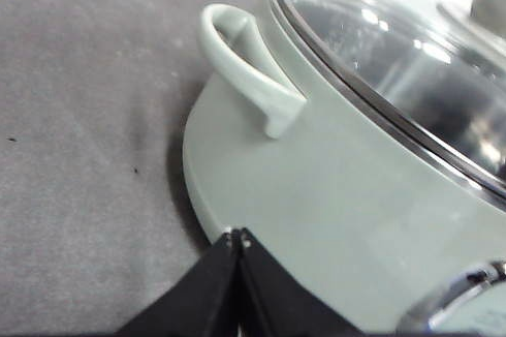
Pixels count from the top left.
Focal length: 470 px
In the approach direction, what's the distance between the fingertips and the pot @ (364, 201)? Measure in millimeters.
58
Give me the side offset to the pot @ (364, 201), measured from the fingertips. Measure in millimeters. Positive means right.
+52
